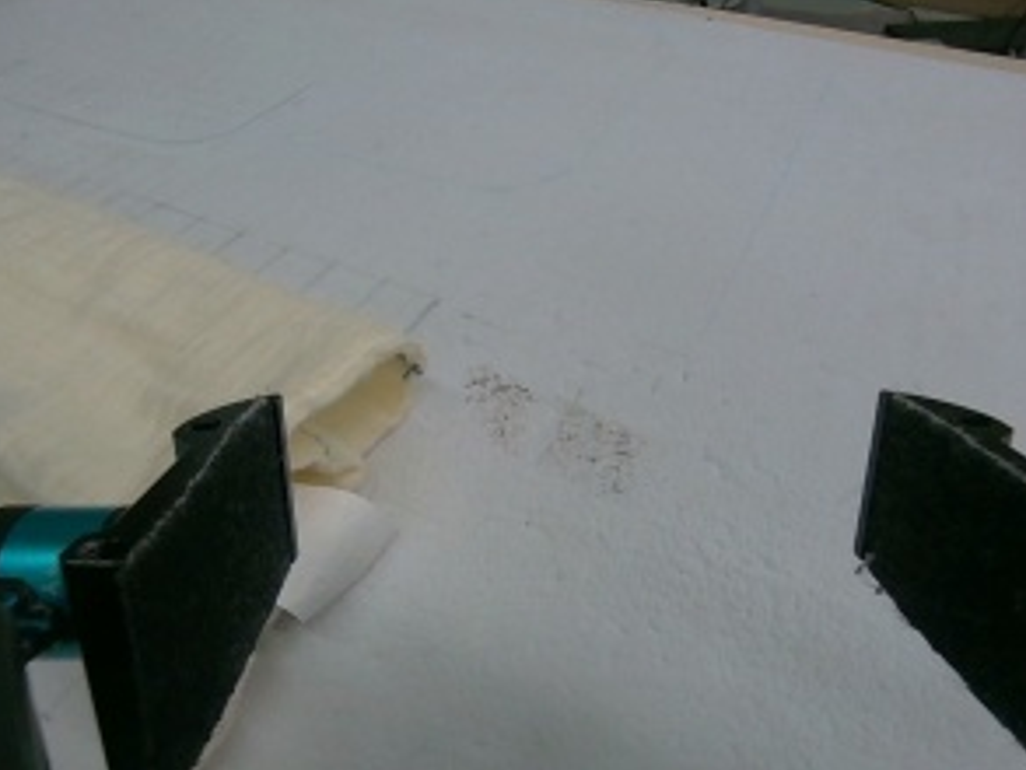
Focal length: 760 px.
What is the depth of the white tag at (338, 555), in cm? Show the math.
Physical size ≈ 2.4 cm
Edges: (333, 600), (347, 493)
Apparent size = √((347 - 333)² + (600 - 493)²) = 108 px
Distance from the camera = focal length · physical size / apparent size = 760 · 2.4 / 108 = 16.9 cm
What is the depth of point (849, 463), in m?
0.184
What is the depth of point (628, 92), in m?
0.326
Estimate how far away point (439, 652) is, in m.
0.152
